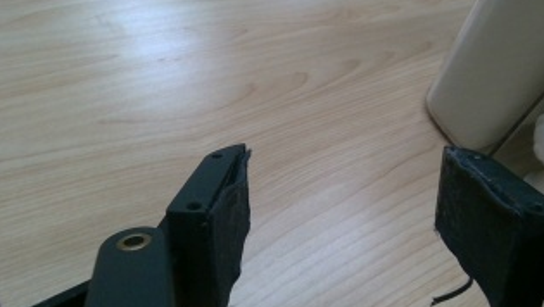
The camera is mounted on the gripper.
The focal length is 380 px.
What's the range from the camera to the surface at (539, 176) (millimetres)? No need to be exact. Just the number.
213
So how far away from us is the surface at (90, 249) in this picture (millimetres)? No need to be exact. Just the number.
177
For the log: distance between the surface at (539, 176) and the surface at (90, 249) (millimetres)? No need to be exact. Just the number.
250
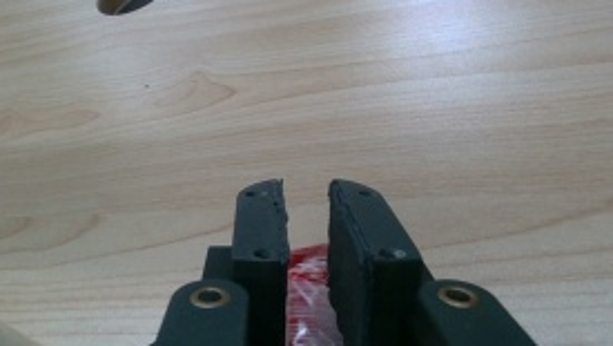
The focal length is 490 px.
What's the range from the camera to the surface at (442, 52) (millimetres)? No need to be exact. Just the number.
195
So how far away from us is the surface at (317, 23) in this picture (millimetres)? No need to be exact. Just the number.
222
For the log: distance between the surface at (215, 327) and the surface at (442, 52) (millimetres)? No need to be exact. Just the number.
161
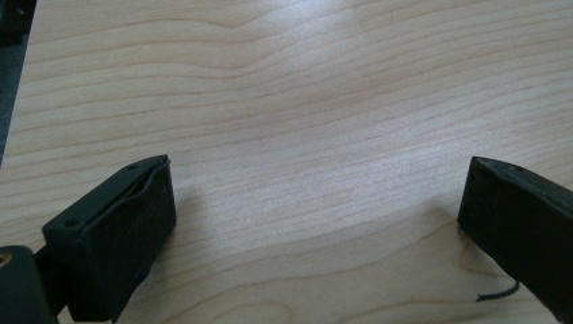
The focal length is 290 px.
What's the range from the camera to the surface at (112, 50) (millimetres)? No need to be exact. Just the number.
132
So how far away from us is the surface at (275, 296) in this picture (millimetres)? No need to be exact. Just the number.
92
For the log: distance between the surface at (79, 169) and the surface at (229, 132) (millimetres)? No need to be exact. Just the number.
58
